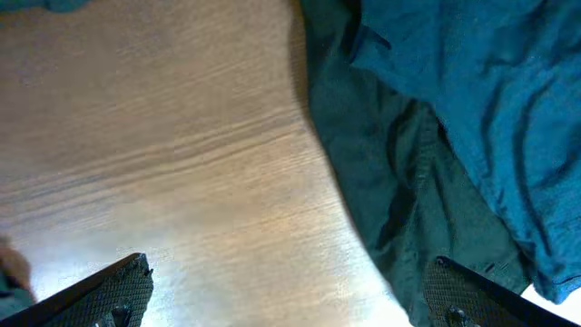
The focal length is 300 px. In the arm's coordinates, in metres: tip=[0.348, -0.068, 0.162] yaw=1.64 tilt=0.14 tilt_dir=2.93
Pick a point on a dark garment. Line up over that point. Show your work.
Dark garment: at (422, 216)
Going straight down, the gripper lands at: (281, 146)
Gap right in the picture ~ 0.128 m
Gap up in the picture ~ -0.063 m
Picture right, in the arm's axes = (cos(yaw), sin(yaw)) = (cos(1.64), sin(1.64)) = (-0.069, 0.998)
Picture up, in the arm's axes = (-sin(yaw), cos(yaw)) = (-0.998, -0.069)
Move = gap right * picture right + gap up * picture up = 0.128 * (-0.069, 0.998) + (-0.063) * (-0.998, -0.069) = (0.054, 0.132) m
Goal = tip + move = (0.348, -0.068) + (0.054, 0.132) = (0.402, 0.064) m
Length of the move = sqrt(0.054**2 + 0.132**2) = 0.143 m
Lined up already (within 0.02 m)? 0.143 >= 0.02, so no
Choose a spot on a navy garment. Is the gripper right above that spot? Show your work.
Navy garment: at (481, 57)
Going straight down, the gripper lands at: (281, 146)
Gap right in the picture ~ 0.135 m
Gap up in the picture ~ 0.072 m
Picture right, in the arm's axes = (cos(yaw), sin(yaw)) = (cos(1.64), sin(1.64)) = (-0.069, 0.998)
Picture up, in the arm's axes = (-sin(yaw), cos(yaw)) = (-0.998, -0.069)
Move = gap right * picture right + gap up * picture up = 0.135 * (-0.069, 0.998) + 0.072 * (-0.998, -0.069) = (-0.081, 0.130) m
Goal = tip + move = (0.348, -0.068) + (-0.081, 0.130) = (0.267, 0.062) m
Length of the move = sqrt((-0.081)**2 + 0.130**2) = 0.153 m
Lined up (within 0.02 m)? 0.153 >= 0.02, so no
